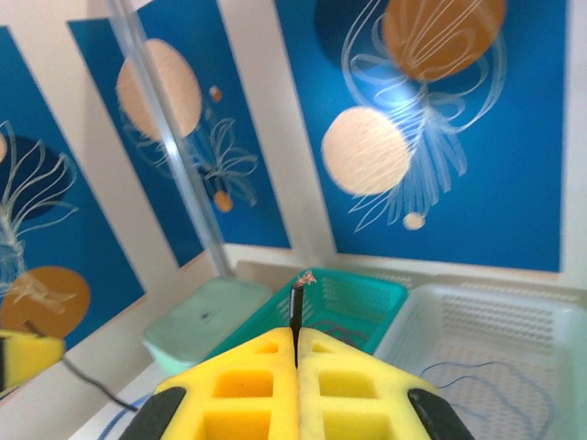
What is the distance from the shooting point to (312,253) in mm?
868

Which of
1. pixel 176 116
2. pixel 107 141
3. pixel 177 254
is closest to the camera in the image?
pixel 107 141

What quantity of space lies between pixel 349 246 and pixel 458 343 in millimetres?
280

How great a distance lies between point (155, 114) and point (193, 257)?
392 mm

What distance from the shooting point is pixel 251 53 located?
0.701 meters

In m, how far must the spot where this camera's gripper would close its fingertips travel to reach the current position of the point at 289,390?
0.030

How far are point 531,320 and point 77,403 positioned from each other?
35.51 inches

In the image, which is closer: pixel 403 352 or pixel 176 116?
pixel 403 352

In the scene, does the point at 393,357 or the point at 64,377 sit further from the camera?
the point at 64,377

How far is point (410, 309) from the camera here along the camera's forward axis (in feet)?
2.068

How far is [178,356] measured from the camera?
70.5cm

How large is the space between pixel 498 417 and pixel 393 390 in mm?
592

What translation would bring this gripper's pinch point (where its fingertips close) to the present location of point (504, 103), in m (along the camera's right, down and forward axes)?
(0.302, -0.200, 0.414)

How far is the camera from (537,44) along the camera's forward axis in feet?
1.507

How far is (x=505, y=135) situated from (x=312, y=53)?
0.343 m

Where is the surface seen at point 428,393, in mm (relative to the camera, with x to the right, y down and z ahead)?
(24, 31, 63)

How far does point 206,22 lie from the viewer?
0.725 meters

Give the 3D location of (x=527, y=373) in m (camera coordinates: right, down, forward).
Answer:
(0.373, 0.243, 0.564)

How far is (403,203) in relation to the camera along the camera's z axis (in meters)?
0.673

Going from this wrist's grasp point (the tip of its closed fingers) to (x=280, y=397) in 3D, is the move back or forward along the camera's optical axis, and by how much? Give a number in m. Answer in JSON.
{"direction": "back", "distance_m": 0.032}

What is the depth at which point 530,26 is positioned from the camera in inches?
17.91

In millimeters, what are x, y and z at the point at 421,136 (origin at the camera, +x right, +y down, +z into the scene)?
(215, -139, 595)

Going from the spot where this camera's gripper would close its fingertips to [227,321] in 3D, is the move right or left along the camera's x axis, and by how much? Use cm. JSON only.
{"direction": "left", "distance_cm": 13.9}

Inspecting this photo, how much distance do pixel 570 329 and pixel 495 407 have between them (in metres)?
0.161

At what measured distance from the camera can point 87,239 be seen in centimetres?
78.2

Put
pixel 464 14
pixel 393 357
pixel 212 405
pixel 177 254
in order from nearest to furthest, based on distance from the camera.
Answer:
pixel 212 405
pixel 464 14
pixel 393 357
pixel 177 254

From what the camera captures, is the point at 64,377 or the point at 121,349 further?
the point at 121,349
